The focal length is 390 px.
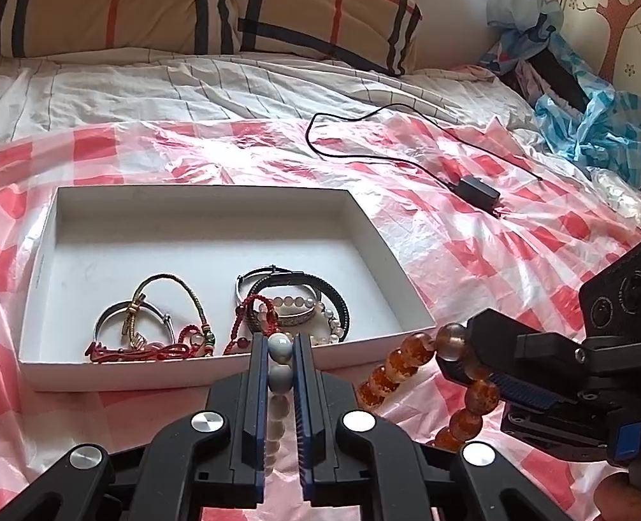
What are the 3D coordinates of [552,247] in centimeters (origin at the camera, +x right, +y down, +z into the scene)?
(33.5, -1.5, 49.6)

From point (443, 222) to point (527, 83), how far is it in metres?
1.140

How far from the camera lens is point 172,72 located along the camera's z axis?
0.672 metres

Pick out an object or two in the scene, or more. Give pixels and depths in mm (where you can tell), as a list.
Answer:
- white tray (213,220): 357 mm
- amber bead bracelet (395,373)
- white bead bracelet (278,379)

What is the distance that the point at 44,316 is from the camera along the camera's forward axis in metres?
0.228

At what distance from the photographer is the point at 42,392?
187mm

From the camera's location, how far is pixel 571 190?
70.6 centimetres

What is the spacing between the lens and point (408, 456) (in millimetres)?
69

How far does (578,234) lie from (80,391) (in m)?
0.687

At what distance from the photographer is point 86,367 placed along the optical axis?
0.187m

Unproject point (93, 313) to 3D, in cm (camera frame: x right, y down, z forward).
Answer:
(-16.1, 4.0, 24.5)

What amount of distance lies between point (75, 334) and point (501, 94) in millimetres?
1290

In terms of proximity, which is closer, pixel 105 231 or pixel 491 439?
pixel 491 439

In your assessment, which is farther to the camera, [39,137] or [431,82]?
[431,82]

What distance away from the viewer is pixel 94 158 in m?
0.407

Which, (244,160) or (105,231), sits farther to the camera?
(244,160)

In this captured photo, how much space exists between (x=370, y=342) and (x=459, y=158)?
52.2cm

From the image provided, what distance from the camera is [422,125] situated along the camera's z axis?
2.282 ft
